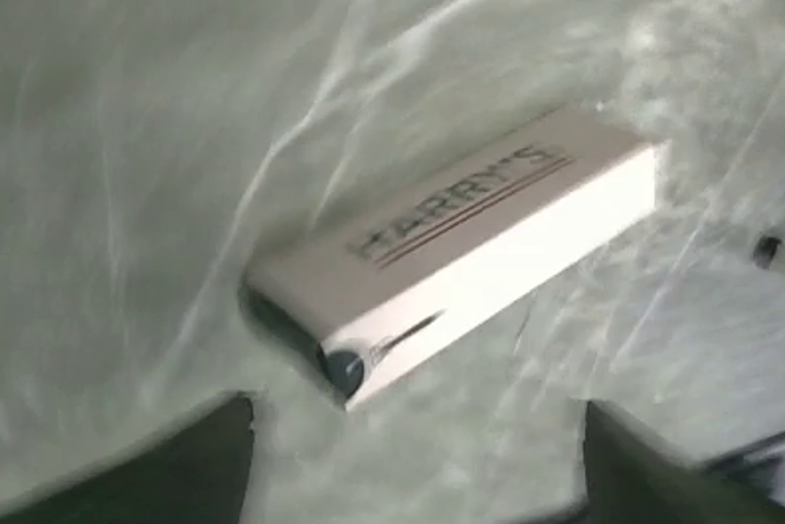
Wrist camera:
Q: Could you work out how far sideways the hand needs to shift to line up with the white box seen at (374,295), in cm?
A: left by 2.0 centimetres
Q: Robot, how far forward along the gripper's axis is the white box from your fingertips, in cm?
A: 9.1 centimetres
